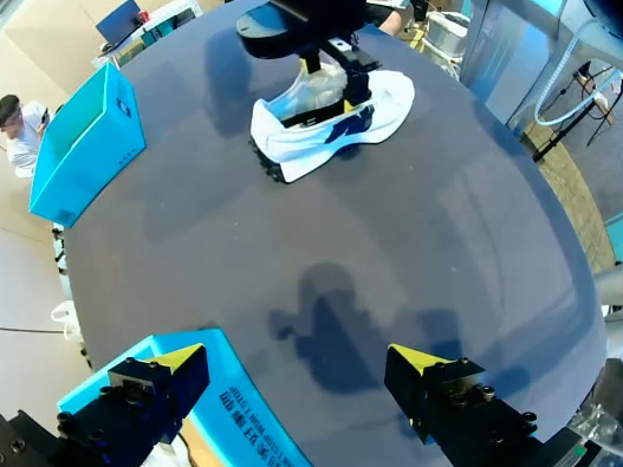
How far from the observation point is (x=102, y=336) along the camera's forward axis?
322 millimetres

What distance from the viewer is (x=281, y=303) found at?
315 mm

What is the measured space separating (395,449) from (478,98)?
0.654 meters

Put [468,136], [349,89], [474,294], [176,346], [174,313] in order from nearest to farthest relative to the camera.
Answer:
1. [176,346]
2. [349,89]
3. [474,294]
4. [174,313]
5. [468,136]

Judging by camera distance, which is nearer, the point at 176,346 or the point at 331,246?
the point at 176,346

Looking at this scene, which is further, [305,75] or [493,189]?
[493,189]

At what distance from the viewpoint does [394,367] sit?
9.8 centimetres

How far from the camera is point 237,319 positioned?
0.313m

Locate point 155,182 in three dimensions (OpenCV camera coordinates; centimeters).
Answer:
(-28.9, -10.1, 39.7)

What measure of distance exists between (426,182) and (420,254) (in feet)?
0.367

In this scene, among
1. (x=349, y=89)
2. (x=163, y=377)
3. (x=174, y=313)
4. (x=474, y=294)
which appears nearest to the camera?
(x=163, y=377)

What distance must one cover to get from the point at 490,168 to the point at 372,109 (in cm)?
22.9

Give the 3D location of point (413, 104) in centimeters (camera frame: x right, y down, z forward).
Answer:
(18.8, -23.9, 39.0)

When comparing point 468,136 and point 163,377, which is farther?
point 468,136

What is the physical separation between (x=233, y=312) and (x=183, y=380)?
0.833 feet

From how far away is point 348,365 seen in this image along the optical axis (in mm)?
283

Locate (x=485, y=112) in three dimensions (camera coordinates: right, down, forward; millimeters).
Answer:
(356, -254, 376)

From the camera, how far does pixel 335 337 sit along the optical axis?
11.64 inches

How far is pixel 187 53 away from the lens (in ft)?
1.763

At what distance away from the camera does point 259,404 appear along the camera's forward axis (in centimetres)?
25.9

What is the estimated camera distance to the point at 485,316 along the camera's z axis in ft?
0.920

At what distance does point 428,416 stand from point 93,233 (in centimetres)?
60.8

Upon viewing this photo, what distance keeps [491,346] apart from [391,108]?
385mm
